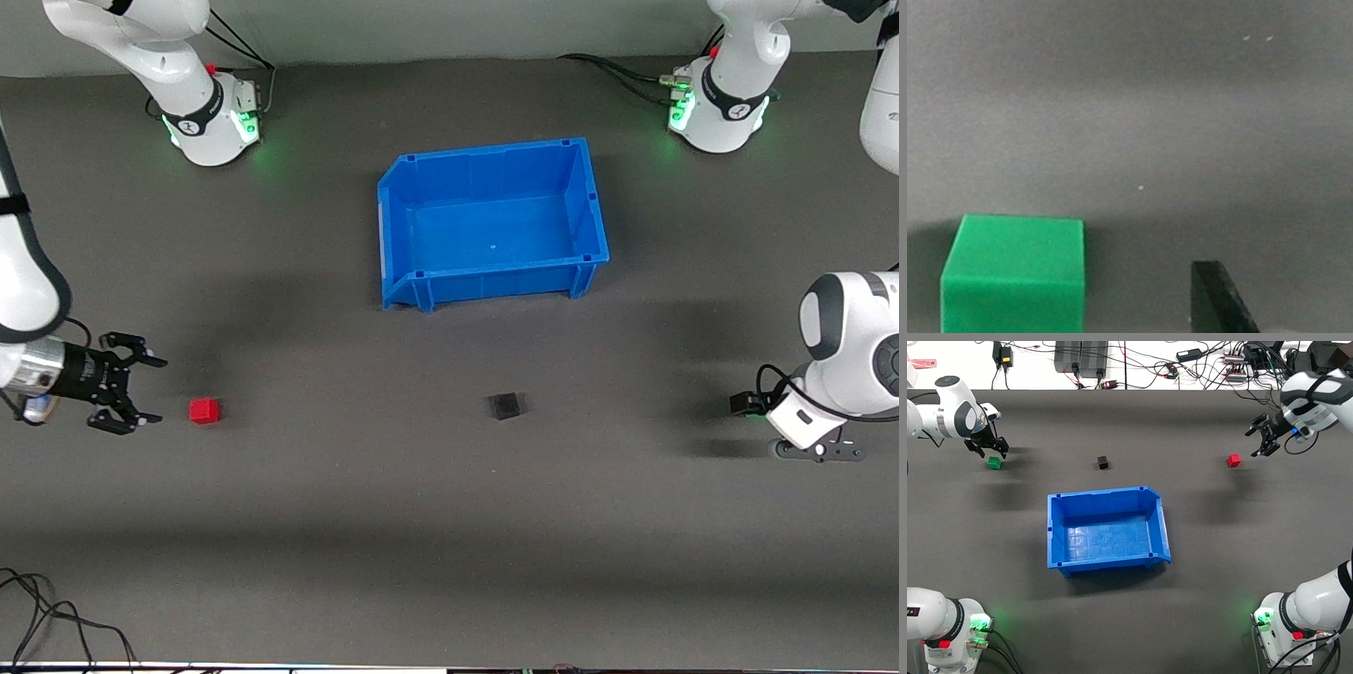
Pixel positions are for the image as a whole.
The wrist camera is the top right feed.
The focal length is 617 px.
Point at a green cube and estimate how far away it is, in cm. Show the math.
Pixel: (1012, 310)
Edge pixels: (941, 305), (1084, 311)
Span in the image = √((1084 − 941)² + (311 − 305)²) = 143 px
Real span ≈ 3.6 cm
Depth = focal length × real span / span in the image = 617 × 3.6 / 143 = 15.5 cm
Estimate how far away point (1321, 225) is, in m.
0.181
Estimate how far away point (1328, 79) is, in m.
0.171
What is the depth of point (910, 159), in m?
0.176
